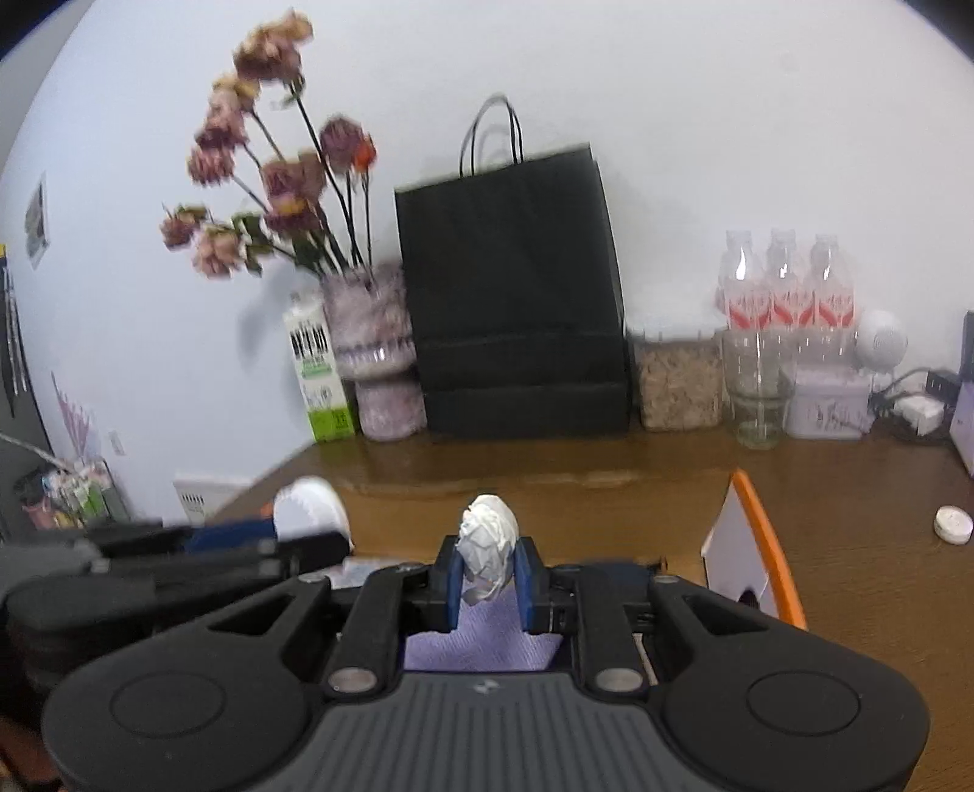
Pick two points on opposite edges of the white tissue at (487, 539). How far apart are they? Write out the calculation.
Real size ≈ 3.5 cm
Opposite edges: (477, 602), (495, 495)
Size in the image = sqrt((495 - 477)^2 + (602 - 495)^2) = 109 px
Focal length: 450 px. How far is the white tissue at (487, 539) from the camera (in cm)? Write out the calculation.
Distance = focal length * real size / size in the image = 450 * 3.5 / 109 = 14.4 cm
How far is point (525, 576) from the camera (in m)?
0.11
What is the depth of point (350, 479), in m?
0.52
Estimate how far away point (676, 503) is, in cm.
27.2
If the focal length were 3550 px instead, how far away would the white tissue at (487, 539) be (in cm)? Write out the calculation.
Distance = focal length * real size / size in the image = 3550 * 3.5 / 109 = 114.0 cm
